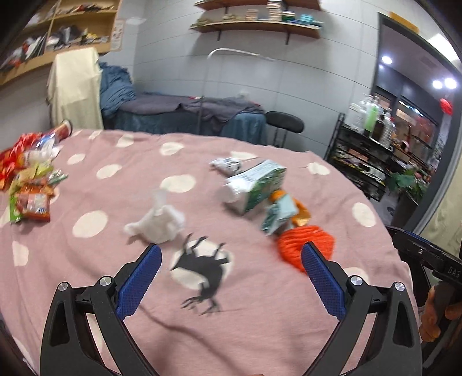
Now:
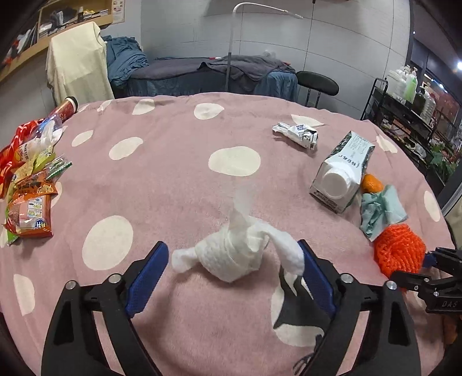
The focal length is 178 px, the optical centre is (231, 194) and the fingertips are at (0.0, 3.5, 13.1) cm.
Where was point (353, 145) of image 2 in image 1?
[260, 168]
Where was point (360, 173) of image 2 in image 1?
[254, 185]
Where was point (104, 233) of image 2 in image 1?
[88, 220]
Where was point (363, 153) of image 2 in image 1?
[264, 173]
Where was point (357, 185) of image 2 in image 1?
[247, 194]
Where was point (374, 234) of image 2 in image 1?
[271, 230]
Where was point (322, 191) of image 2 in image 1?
[226, 200]
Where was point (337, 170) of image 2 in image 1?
[231, 183]
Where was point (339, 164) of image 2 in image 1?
[236, 180]
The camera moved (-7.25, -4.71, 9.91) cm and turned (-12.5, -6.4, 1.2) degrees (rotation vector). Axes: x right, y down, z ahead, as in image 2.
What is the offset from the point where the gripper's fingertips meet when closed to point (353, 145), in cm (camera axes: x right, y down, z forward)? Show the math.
In image 1: (260, 168)
Lens distortion: too large to triangulate
Depth by eye ≈ 17.4 cm
Right of the camera ≈ 15.0 cm
Down from the camera ≈ -6.0 cm
From the fingertips = (right, down, depth) - fingertips = (15.0, -6.0, 17.4) - (0.0, 3.5, 13.1) = (15.0, -9.5, 4.3) cm
If I closed now, would that point be between the fingertips? no
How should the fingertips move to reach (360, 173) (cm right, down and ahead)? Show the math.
In image 1: (254, 185)
Lens distortion: too large to triangulate
Depth by eye ≈ 14.4 cm
Right of the camera ≈ 13.0 cm
Down from the camera ≈ -2.1 cm
From the fingertips = (right, down, depth) - fingertips = (13.0, -2.1, 14.4) - (0.0, 3.5, 13.1) = (13.0, -5.6, 1.3) cm
If I closed now, would that point be between the fingertips? no
